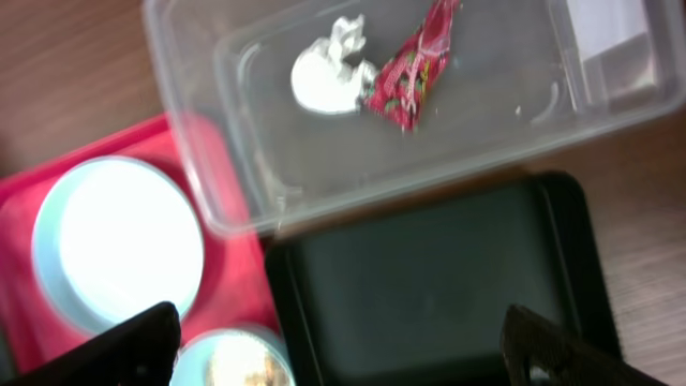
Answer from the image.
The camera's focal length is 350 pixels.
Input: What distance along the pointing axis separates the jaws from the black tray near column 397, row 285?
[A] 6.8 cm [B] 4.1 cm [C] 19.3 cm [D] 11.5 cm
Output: C
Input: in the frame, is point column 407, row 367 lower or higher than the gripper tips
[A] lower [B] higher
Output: A
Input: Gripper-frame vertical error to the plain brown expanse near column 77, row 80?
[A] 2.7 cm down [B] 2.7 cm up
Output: B
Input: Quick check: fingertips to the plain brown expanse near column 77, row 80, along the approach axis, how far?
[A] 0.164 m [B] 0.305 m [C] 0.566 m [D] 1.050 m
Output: B
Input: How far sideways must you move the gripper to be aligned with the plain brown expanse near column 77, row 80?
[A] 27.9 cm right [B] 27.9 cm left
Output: B
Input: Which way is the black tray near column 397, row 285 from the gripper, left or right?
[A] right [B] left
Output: A
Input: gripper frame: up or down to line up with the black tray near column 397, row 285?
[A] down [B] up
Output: A
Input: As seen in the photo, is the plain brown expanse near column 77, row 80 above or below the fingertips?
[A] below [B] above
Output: B
